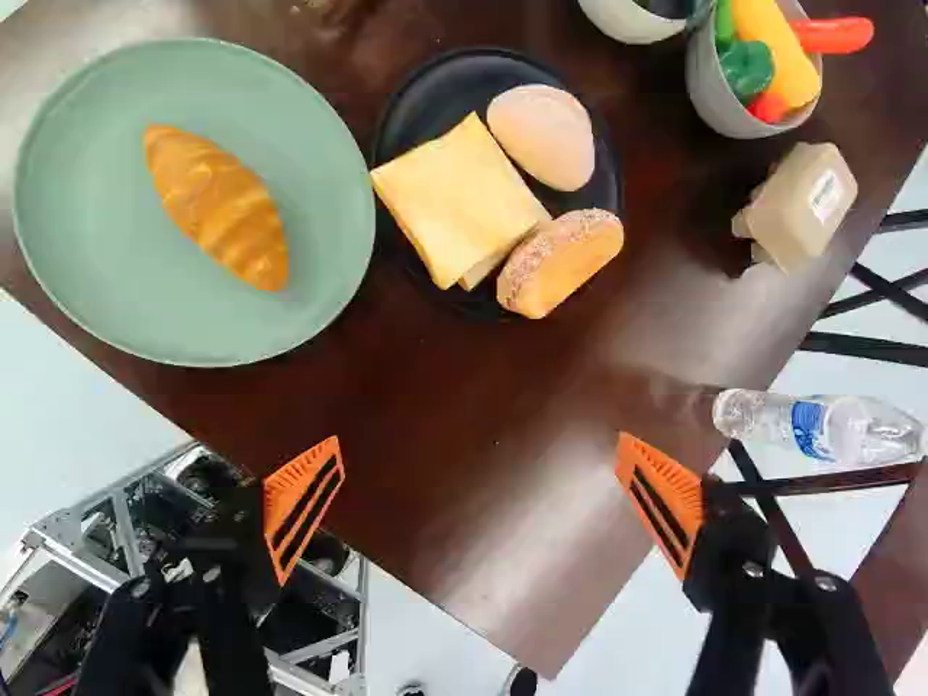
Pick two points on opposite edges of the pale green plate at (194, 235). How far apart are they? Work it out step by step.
Physical size ≈ 25.7 cm
Opposite edges: (194, 39), (194, 366)
Size in pixels = 366 - 39 = 327 px
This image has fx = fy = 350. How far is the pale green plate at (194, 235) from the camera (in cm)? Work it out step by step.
Depth = focal length × physical size / size in pixels = 350 × 25.7 / 327 = 27.5 cm
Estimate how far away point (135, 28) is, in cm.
26.1
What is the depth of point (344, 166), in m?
0.297
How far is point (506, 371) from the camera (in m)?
0.365
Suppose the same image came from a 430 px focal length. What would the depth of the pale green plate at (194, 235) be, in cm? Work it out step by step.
Depth = focal length × physical size / size in pixels = 430 × 25.7 / 327 = 33.8 cm
